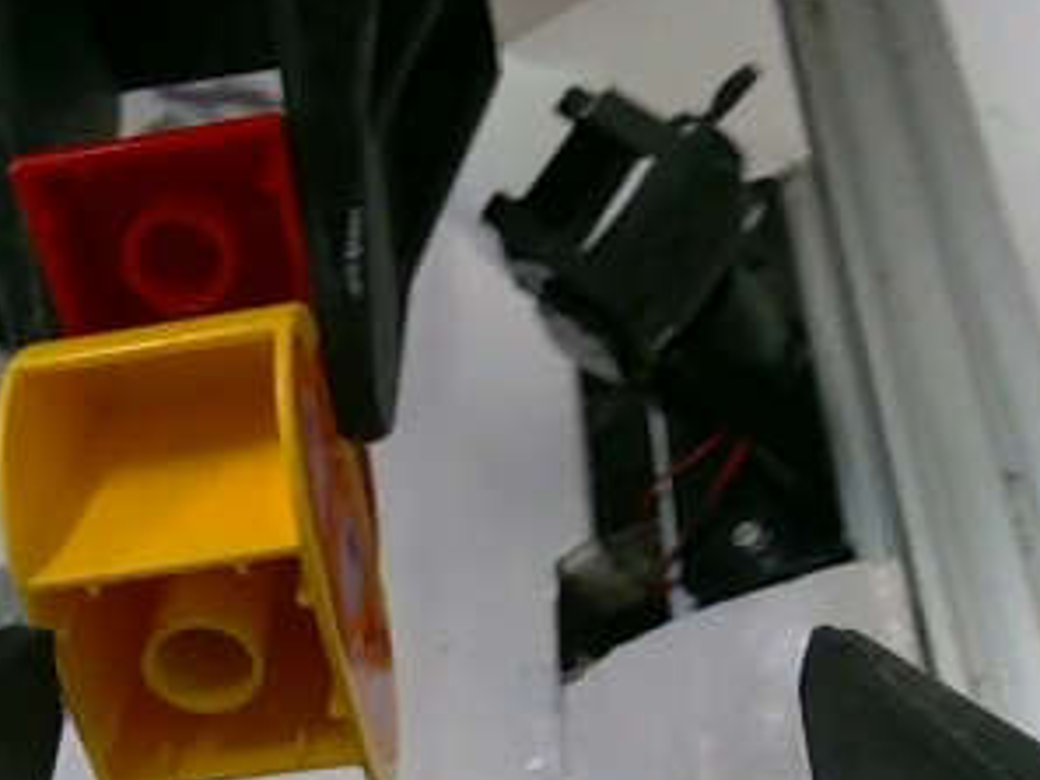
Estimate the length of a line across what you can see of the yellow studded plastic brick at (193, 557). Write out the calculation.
Actual span ≈ 5.1 cm
Endpoints: (161, 327), (225, 777)
Apparent span = √((225 - 161)² + (777 - 327)²) = 455 px
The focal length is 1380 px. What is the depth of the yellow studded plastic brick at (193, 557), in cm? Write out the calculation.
Distance = focal length × actual span / apparent span = 1380 × 5.1 / 455 = 15.5 cm
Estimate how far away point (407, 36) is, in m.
0.175
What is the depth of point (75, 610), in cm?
14.1
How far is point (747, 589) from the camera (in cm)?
52.7
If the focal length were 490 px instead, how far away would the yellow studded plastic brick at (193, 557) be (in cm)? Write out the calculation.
Distance = focal length × actual span / apparent span = 490 × 5.1 / 455 = 5.5 cm
